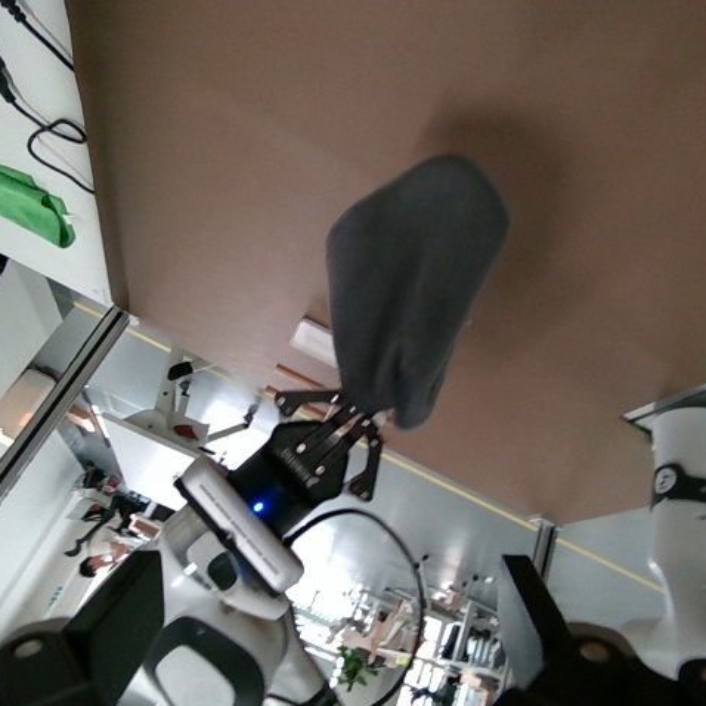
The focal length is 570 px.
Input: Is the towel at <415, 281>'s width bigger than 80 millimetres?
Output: yep
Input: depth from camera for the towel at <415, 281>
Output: approx. 56.6 centimetres
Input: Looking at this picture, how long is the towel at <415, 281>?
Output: approx. 27.1 centimetres
